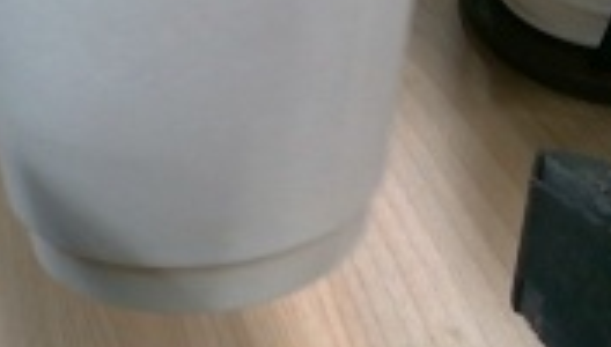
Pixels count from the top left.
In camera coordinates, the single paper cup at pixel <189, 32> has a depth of 0.104 metres.
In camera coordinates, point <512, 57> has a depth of 0.268 metres.
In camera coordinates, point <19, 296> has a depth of 0.230 metres.
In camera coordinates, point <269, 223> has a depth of 0.129 metres.
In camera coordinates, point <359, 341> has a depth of 0.220 metres.
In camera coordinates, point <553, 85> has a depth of 0.263 metres.
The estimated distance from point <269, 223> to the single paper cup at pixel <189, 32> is 0.039 metres.
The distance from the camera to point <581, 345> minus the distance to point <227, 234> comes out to -0.037 metres.
